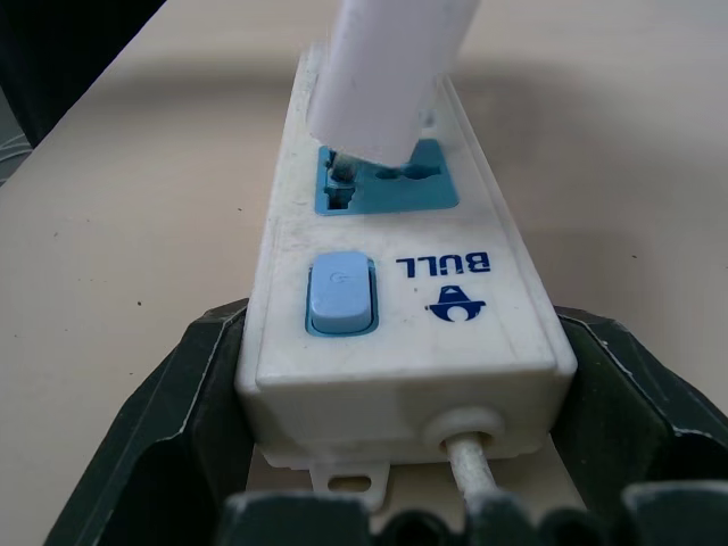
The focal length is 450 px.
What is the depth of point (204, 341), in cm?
7.2
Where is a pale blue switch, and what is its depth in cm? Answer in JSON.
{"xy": [340, 294], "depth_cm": 7.7}
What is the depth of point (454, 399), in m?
0.07
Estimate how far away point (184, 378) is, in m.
0.06
